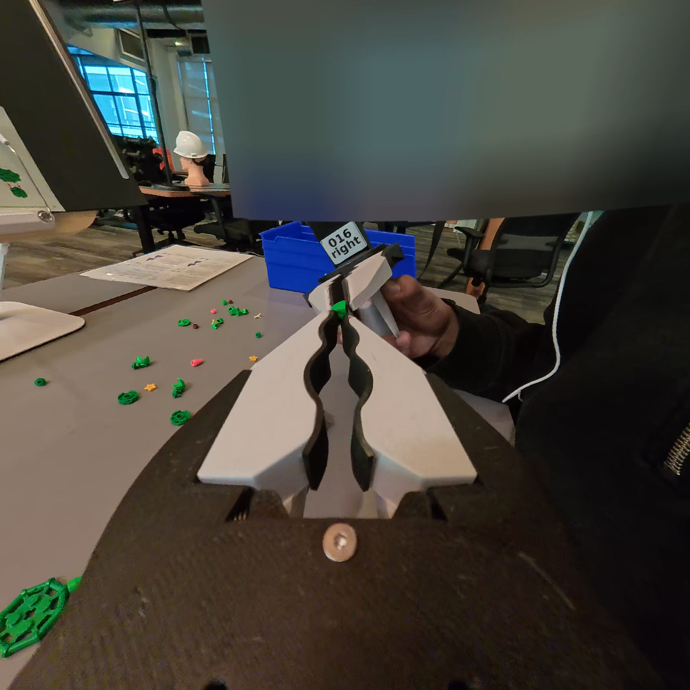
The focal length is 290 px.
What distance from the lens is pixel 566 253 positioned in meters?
3.75

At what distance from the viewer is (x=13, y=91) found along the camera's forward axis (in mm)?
305

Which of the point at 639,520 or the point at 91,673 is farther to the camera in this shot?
the point at 639,520

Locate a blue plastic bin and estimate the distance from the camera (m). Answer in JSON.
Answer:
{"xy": [291, 257], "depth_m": 0.531}

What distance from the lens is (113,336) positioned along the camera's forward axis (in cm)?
37.4

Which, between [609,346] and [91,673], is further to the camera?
[609,346]

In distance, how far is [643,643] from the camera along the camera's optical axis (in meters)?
0.13

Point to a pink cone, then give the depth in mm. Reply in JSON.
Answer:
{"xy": [197, 362], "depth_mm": 335}

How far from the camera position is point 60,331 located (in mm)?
367

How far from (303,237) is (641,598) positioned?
726mm

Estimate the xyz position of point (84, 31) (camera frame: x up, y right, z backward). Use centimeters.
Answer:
(530.8, -440.2, -489.5)

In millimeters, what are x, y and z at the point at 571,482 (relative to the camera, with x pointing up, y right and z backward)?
(-90, 147, -188)

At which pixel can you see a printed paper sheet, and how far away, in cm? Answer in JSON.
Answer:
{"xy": [168, 266], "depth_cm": 63.0}

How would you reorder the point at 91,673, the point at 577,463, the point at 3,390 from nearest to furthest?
the point at 91,673 → the point at 577,463 → the point at 3,390

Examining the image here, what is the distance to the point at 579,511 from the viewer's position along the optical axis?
175 millimetres

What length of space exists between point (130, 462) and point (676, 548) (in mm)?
329

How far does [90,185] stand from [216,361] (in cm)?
27.0

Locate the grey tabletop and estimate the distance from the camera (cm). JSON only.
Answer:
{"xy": [93, 429], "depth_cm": 24.8}

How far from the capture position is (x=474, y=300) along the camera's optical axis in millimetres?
643

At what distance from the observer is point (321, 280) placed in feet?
0.89

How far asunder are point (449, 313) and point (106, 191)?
1.489 feet
